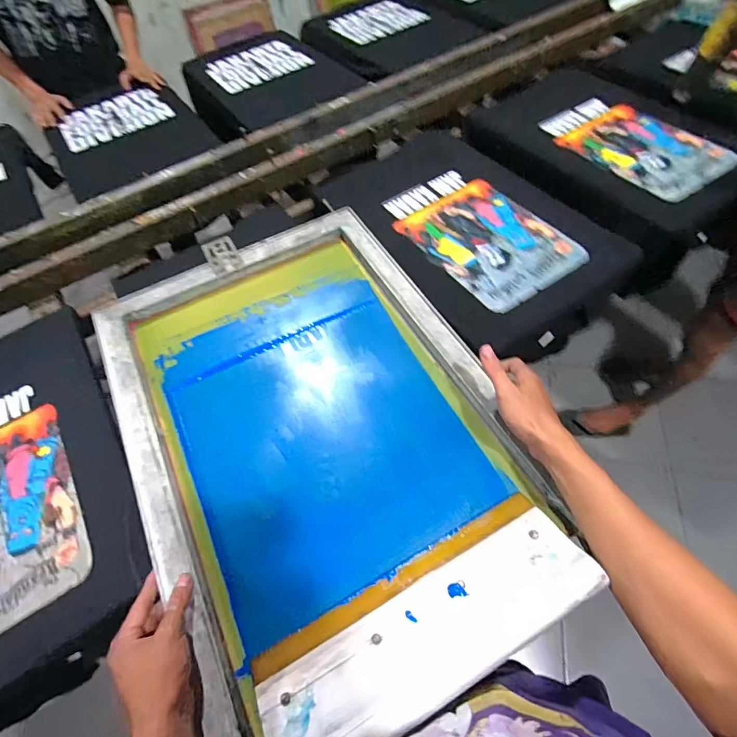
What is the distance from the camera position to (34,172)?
1198mm

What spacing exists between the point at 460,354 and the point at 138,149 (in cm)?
119.1

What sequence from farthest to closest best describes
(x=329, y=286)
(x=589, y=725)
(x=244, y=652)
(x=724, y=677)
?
(x=329, y=286) → (x=244, y=652) → (x=589, y=725) → (x=724, y=677)

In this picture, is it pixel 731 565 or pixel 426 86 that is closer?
pixel 426 86

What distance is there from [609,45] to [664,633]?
1609mm

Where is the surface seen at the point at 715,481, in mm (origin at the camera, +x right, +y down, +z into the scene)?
(1297, 420, 1522)

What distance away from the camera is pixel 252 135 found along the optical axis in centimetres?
103.3

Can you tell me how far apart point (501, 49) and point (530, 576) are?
147.0 cm

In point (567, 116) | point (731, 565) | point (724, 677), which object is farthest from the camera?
point (731, 565)

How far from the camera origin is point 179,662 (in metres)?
0.37

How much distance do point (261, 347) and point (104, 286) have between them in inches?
19.76

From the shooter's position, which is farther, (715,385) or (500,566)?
(715,385)

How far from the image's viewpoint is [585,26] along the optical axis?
3.872 feet

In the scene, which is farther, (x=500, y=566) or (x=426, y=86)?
(x=426, y=86)

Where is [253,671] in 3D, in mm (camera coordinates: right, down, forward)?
(-117, 310, 418)

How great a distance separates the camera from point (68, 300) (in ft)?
2.91

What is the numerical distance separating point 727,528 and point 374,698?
189.9 centimetres

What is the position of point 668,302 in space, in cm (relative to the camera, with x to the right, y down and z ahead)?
(101.5, -22.4, 137.9)

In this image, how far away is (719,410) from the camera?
1.40m

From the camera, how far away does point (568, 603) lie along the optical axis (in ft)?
1.29

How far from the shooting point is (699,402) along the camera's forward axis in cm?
142.7

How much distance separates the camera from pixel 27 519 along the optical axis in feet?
1.96

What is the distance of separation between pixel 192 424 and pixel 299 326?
22.0 centimetres
